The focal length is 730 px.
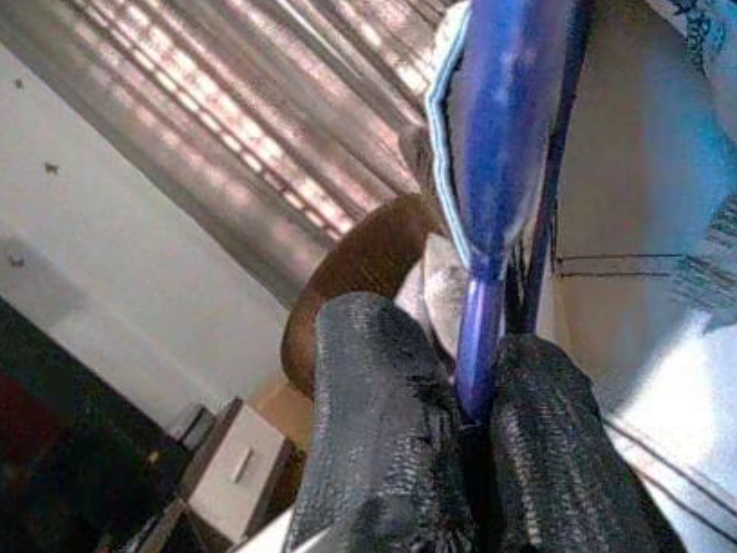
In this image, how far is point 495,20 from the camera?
62mm

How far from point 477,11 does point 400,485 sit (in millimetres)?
41

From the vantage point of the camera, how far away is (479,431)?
77mm

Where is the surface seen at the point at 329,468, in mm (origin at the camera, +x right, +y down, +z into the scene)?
(-3, 17, 64)

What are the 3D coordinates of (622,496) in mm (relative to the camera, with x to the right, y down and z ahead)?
(22, 19, 64)

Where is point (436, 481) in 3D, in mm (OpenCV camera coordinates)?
(6, 18, 63)

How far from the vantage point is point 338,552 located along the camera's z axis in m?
0.057

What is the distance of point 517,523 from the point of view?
0.063 m

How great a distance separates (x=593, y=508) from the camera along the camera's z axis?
6.2cm

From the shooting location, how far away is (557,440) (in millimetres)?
69

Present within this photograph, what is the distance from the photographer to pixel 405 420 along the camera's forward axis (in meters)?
0.067

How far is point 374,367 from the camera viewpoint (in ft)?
0.242

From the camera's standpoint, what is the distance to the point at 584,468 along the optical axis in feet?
0.215
